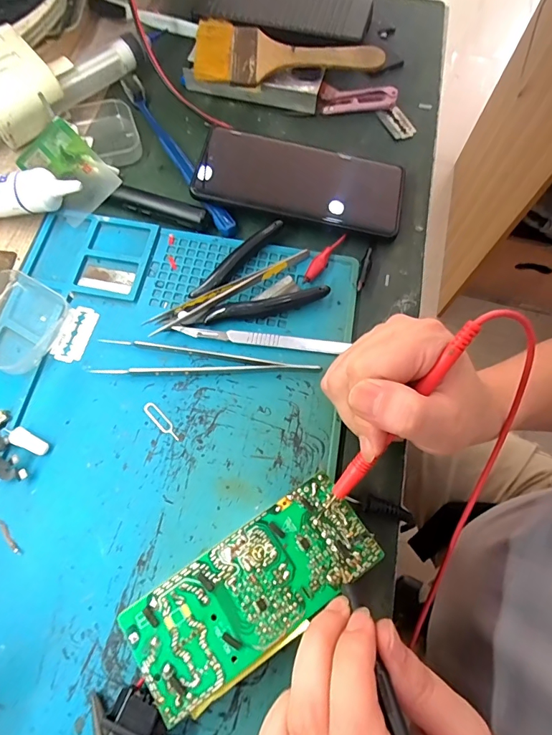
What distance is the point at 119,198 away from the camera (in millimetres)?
329

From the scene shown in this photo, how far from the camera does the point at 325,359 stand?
0.29 m

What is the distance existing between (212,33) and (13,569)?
17.18 inches

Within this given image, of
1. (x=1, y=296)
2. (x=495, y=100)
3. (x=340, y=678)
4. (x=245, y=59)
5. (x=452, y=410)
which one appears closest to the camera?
(x=340, y=678)

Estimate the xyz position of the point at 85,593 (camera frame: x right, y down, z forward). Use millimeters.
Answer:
(-109, 129, 237)

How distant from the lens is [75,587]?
238 millimetres

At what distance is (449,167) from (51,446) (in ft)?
4.40

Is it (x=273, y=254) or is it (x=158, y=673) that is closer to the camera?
(x=158, y=673)

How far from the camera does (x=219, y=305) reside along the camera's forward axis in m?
0.30

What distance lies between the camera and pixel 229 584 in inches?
8.67

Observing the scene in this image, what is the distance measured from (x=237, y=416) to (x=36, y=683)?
179mm

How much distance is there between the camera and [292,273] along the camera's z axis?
319 mm

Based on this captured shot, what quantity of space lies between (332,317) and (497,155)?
1067 millimetres

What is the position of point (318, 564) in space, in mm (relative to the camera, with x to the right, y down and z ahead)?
(23, 106, 224)

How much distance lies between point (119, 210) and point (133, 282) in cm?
6.6

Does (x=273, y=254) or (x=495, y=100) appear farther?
(x=495, y=100)

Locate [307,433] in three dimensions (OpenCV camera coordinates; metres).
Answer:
(0.021, 0.043, 0.274)

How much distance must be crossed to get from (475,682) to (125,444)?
298mm

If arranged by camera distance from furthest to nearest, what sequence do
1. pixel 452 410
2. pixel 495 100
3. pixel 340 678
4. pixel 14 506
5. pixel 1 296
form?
pixel 495 100 > pixel 1 296 > pixel 14 506 > pixel 452 410 > pixel 340 678

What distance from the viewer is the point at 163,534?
251mm

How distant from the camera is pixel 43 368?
28.5cm

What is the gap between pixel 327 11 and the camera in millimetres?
404

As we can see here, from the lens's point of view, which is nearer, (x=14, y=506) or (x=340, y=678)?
(x=340, y=678)
